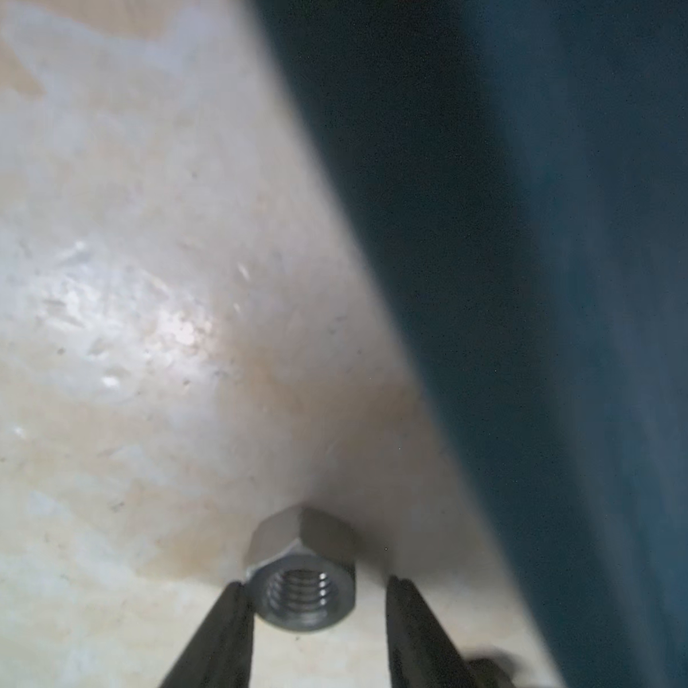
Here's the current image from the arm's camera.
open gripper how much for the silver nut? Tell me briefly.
About 2.3 centimeters, judging by the image.
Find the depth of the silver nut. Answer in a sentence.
It's 8.1 centimeters away.
